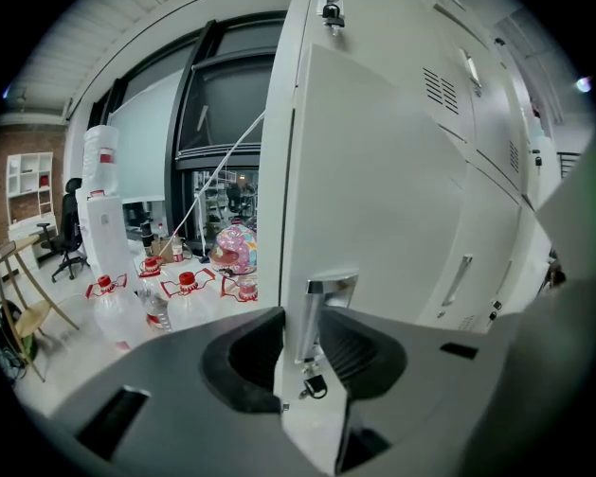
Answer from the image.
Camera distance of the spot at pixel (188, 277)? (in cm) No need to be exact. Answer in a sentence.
The range from the camera to the spot at pixel (188, 277) is 48 centimeters.

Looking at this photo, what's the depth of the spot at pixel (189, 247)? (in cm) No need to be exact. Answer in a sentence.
The estimated depth of the spot at pixel (189, 247) from the camera is 95 centimeters.

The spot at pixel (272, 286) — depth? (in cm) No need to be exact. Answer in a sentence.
In this image, the depth of the spot at pixel (272, 286) is roughly 19 centimeters.

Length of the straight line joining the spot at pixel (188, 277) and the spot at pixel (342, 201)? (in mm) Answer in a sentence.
The vector from the spot at pixel (188, 277) to the spot at pixel (342, 201) has a length of 641 millimeters.

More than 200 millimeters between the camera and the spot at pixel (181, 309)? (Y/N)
Y

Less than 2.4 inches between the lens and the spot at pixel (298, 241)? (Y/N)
N

